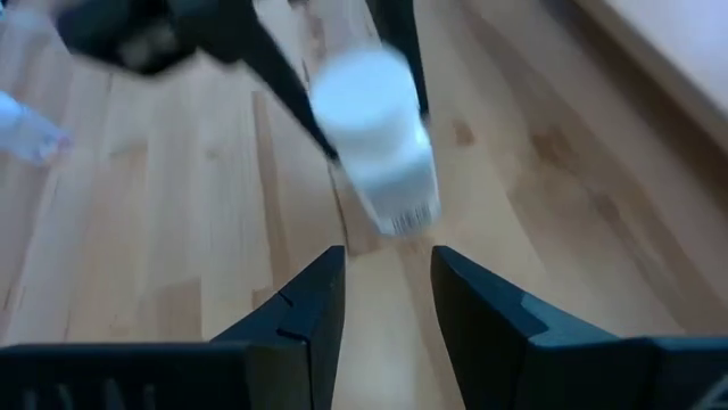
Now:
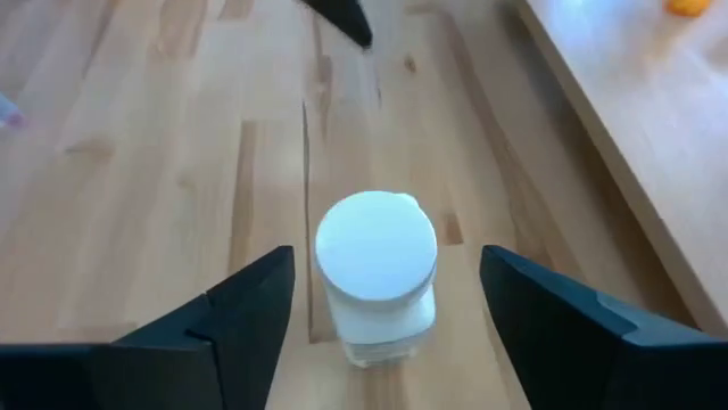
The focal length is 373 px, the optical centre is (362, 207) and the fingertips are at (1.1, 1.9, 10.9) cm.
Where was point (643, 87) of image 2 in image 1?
out of view
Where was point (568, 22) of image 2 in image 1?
out of view
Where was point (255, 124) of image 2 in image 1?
[263, 93]
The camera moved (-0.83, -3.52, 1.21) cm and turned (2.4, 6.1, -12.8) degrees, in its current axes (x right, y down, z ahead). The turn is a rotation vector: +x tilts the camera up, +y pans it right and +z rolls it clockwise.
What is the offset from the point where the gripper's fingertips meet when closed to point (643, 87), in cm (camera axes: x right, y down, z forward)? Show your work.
In image 1: out of view, so can't triangulate
Depth ≈ 19.8 cm
Right of the camera ≈ 15.1 cm
Down from the camera ≈ -6.5 cm
Offset = (right, down, depth) - fingertips = (15.1, -6.5, 19.8) - (1.1, 1.9, 10.9) = (14.0, -8.4, 8.9) cm
Between the fingers? no
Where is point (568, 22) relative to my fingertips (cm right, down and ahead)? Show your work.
In image 1: out of view, so can't triangulate
Depth ≈ 23.2 cm
Right of the camera ≈ 13.0 cm
Down from the camera ≈ -11.7 cm
Offset = (right, down, depth) - fingertips = (13.0, -11.7, 23.2) - (1.1, 1.9, 10.9) = (11.9, -13.6, 12.3) cm
Between the fingers? no
